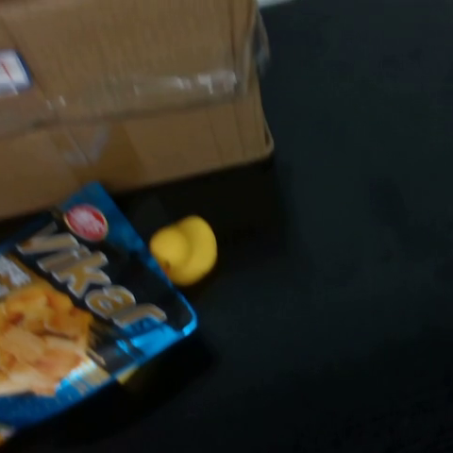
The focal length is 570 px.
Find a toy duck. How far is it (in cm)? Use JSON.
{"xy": [185, 247], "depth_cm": 40.7}
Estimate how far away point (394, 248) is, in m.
0.43
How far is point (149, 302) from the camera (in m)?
0.38
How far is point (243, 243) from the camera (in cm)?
44.2
